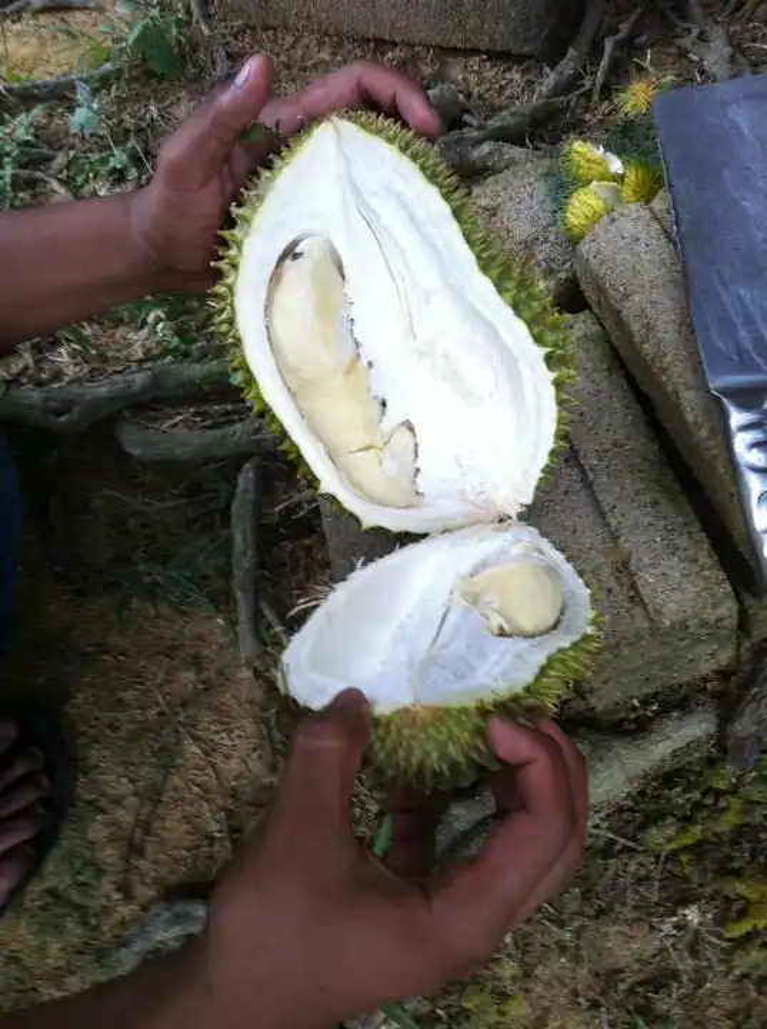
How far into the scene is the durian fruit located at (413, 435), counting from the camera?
around 711 millimeters
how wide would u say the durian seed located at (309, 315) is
around 36 millimeters
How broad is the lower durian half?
around 137 millimeters
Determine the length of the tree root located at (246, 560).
around 119 millimeters
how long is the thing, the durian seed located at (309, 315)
around 67 millimeters
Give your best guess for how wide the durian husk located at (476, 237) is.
around 159 millimeters
